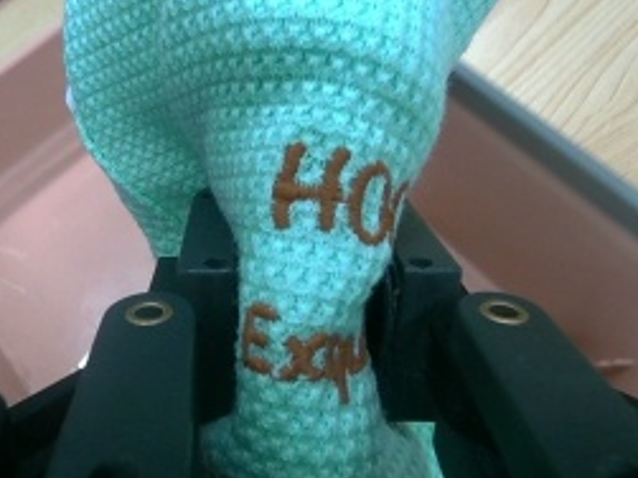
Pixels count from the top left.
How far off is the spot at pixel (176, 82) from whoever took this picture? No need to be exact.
~79 mm
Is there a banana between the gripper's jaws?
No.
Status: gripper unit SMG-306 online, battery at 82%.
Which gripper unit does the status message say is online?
The status message says unit SMG-306 is online.
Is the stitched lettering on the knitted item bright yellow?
No, it's brown.
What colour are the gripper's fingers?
Black.
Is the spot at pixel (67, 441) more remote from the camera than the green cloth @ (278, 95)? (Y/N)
N
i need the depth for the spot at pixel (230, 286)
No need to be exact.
~79 mm
